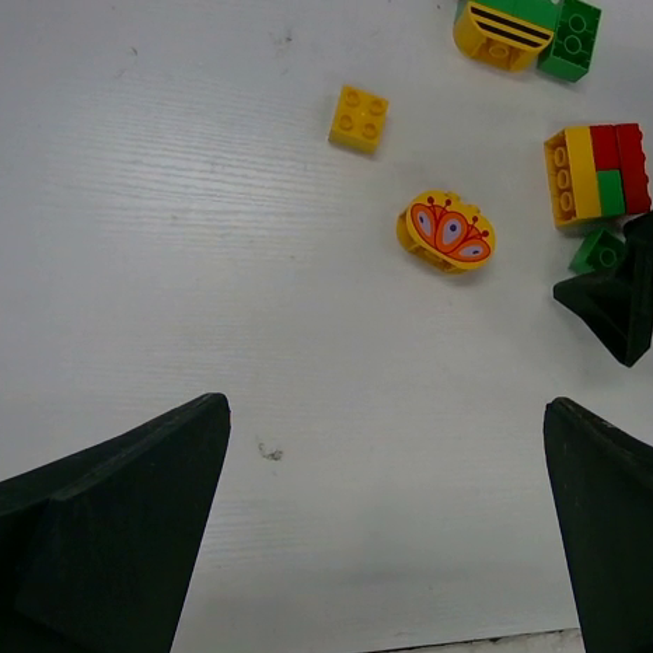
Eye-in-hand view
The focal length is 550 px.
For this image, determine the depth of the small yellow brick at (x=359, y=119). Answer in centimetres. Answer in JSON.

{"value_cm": 35}

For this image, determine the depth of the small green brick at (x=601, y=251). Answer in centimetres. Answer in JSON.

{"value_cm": 39}

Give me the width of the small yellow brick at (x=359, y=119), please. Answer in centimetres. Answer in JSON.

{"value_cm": 3}

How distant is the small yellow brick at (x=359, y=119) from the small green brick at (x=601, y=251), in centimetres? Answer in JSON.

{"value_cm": 19}

